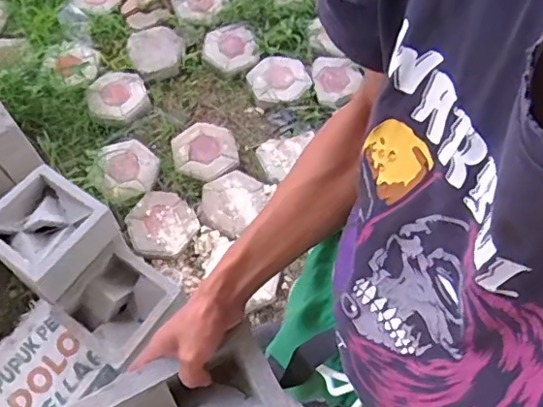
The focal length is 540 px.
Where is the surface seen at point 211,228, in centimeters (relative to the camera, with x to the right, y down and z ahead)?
(-17.1, 7.1, 156.3)

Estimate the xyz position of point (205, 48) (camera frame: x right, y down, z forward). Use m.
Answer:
(-0.227, -0.527, 1.854)

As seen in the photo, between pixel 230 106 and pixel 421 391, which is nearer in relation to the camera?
pixel 421 391

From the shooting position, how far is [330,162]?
491mm

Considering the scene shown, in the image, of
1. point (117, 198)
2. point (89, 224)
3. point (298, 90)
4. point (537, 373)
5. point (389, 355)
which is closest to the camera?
point (537, 373)

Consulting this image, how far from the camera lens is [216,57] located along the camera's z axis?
6.055 feet

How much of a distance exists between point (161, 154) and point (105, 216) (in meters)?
0.588

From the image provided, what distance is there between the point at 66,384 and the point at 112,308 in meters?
0.384

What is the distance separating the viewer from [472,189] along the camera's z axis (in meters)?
0.269

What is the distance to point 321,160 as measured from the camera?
49.5 centimetres

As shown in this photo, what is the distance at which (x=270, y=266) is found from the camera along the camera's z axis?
0.535 m

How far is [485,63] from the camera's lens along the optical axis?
0.241 m

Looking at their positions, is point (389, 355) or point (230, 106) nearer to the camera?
point (389, 355)

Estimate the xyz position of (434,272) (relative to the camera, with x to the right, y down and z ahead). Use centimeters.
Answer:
(9.6, 4.1, 32.1)

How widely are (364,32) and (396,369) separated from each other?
0.732ft

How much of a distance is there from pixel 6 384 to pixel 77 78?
3.039 feet

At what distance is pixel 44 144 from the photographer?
5.151ft

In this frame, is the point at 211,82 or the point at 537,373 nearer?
the point at 537,373

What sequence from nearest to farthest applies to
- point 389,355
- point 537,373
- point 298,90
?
point 537,373 → point 389,355 → point 298,90

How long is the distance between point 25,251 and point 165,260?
1.663 ft

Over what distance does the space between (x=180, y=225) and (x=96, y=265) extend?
1.423 ft

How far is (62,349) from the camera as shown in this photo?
1.422 m

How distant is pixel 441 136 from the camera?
0.282 meters
